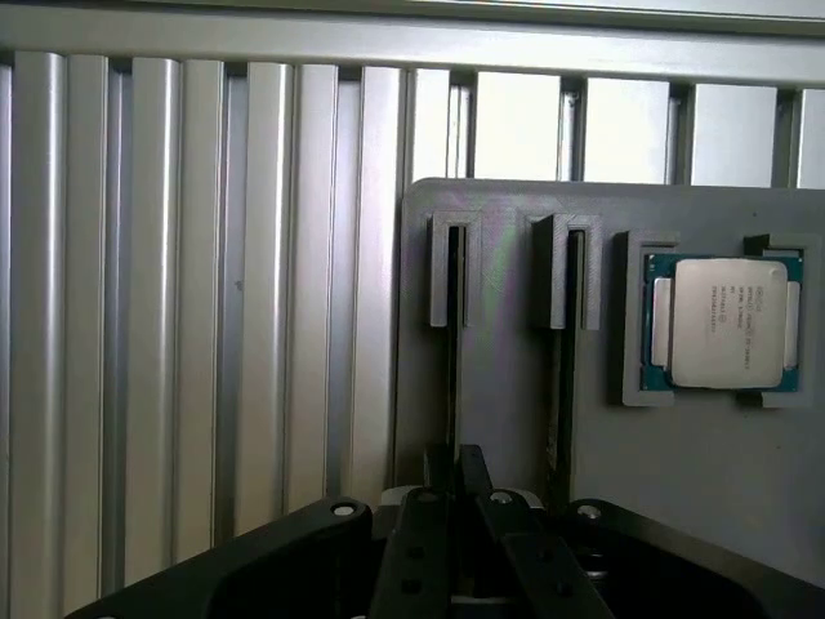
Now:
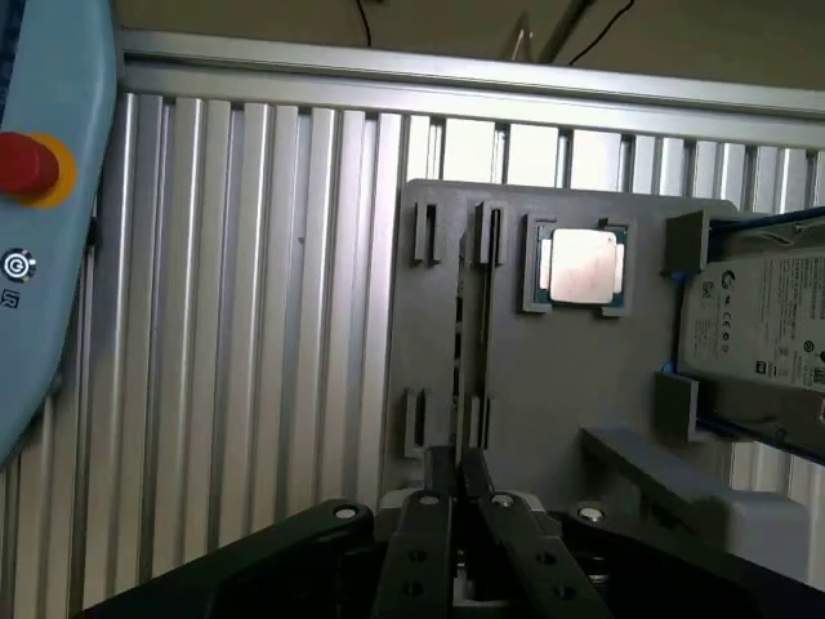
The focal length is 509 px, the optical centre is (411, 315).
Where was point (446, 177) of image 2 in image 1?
[480, 173]
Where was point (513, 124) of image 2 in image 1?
[592, 78]
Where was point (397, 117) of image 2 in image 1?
[394, 74]
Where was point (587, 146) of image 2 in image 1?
[718, 109]
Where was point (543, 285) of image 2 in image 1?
[657, 359]
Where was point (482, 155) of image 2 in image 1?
[541, 132]
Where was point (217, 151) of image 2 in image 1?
[89, 141]
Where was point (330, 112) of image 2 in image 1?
[280, 69]
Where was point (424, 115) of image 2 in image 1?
[440, 68]
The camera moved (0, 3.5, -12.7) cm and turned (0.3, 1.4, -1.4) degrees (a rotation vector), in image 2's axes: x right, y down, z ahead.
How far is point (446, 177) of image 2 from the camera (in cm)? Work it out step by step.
Match in image 1: (480, 173)
Lens distortion: small
Without the rotation = (480, 173) rotated by (-0.3, -1.4, 1.4) degrees = (471, 178)
Disparity in x = 471 - 446 = 25 px
Pixels from centre = 471 - 411 = 60 px
Depth = (focal length * move right - pixels from centre * move ahead) / disparity = (509 * 0 - 60 * (-12.7)) / 25 = (0 - (-762)) / 25 = 762 / 25 = 30.5 cm
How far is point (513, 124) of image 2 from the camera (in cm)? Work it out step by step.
Match in image 1: (592, 78)
Lens distortion: small
Without the rotation = (592, 78) rotated by (-0.3, -1.4, 1.4) degrees = (583, 88)
Disparity in x = 583 - 513 = 70 px
Pixels from centre = 583 - 411 = 172 px
Depth = (focal length * move right - pixels from centre * move ahead) / disparity = (509 * 0 - 172 * (-12.7)) / 70 = (0 - (-2184.4)) / 70 = 2184.4 / 70 = 31.2 cm
